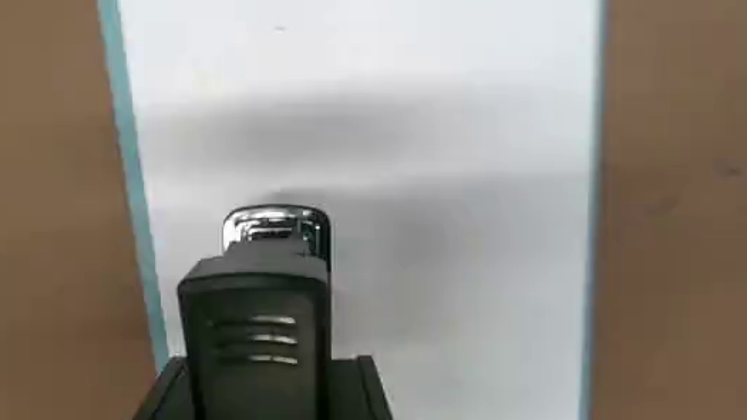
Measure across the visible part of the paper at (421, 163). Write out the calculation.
Real size: about 22.3 cm
Edges: (123, 155), (596, 168)
Size in pixels = sqrt((596 - 123)^2 + (168 - 155)^2) = 473 px
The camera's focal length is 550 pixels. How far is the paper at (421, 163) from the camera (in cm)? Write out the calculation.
Distance from the camera = focal length * real size / size in pixels = 550 * 22.3 / 473 = 25.9 cm
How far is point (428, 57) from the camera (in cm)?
24.7
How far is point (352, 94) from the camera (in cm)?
25.1
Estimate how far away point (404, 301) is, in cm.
27.5
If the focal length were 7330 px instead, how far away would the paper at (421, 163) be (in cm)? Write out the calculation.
Distance from the camera = focal length * real size / size in pixels = 7330 * 22.3 / 473 = 345.6 cm
